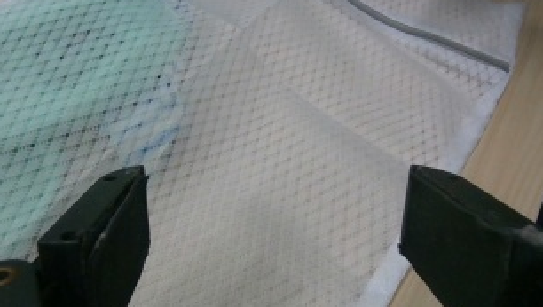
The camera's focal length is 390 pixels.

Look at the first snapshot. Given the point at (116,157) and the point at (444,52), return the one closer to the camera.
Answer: The point at (116,157)
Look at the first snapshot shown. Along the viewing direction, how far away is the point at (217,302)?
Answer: 6.5in
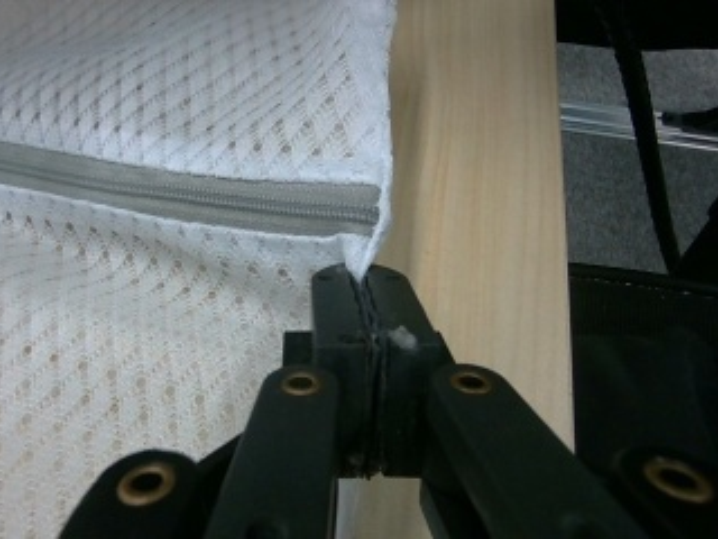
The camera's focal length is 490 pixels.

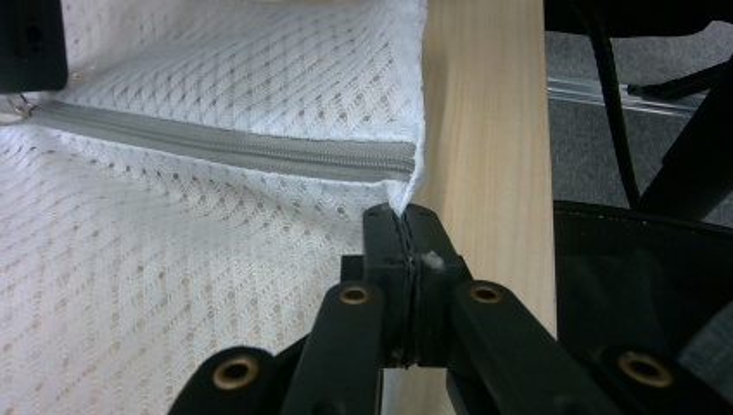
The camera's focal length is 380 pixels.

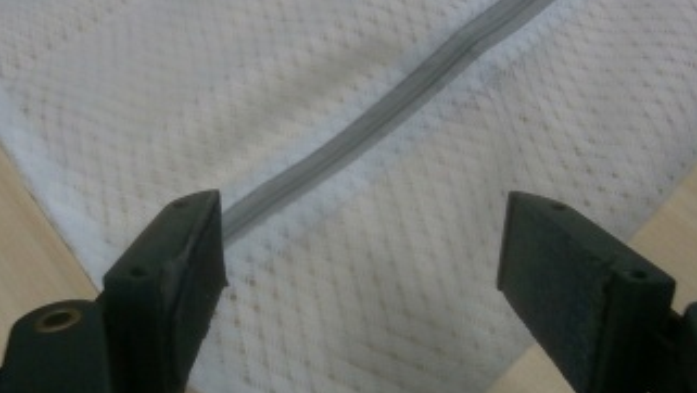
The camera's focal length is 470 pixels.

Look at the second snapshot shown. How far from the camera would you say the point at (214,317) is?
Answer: 4.2in
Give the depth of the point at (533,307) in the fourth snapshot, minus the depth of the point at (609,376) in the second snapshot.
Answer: -4.1in
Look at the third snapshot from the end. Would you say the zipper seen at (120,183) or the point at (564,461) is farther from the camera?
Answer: The zipper seen at (120,183)
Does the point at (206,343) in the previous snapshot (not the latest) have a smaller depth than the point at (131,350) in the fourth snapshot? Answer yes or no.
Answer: No
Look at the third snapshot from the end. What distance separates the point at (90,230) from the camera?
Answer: 4.8in
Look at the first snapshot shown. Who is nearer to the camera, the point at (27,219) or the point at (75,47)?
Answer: The point at (27,219)
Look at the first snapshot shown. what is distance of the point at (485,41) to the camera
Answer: 11.5in
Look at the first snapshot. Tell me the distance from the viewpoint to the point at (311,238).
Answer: 7.4in
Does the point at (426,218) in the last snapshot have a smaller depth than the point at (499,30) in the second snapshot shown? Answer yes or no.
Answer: Yes
